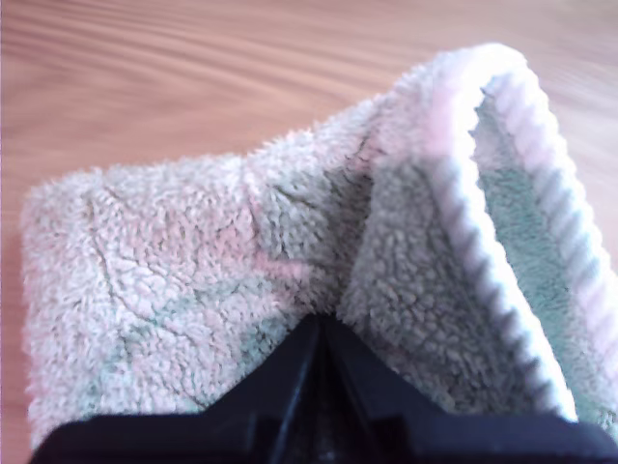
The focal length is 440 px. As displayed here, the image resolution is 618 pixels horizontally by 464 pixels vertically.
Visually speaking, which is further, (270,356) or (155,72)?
(155,72)

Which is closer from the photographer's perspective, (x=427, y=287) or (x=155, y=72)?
(x=427, y=287)

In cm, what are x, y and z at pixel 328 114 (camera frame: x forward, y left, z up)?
(14.1, -0.4, 3.9)

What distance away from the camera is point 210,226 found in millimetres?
114

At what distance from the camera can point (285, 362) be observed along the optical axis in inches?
3.83

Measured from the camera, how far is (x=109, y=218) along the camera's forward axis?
114mm

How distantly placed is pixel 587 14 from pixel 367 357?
0.147 metres

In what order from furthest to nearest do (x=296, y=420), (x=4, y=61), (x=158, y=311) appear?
(x=4, y=61), (x=158, y=311), (x=296, y=420)

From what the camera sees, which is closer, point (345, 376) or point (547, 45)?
point (345, 376)

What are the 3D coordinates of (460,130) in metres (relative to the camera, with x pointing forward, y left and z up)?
(0.088, -0.029, 0.021)

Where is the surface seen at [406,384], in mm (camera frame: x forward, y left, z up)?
(88, -18, -30)

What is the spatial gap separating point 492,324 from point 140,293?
3.31 inches

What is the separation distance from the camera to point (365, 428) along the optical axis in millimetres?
76

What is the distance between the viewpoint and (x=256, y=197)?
4.51 inches

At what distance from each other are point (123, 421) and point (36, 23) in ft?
0.469

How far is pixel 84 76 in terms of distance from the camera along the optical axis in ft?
0.456

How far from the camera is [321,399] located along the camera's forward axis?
112 millimetres

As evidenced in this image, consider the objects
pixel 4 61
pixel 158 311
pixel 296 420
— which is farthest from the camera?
pixel 4 61

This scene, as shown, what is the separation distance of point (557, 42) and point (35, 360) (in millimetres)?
188

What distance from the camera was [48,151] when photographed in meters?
0.133

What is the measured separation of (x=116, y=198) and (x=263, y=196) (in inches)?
1.52

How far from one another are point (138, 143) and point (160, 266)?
0.146ft

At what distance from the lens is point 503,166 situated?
10.9 centimetres
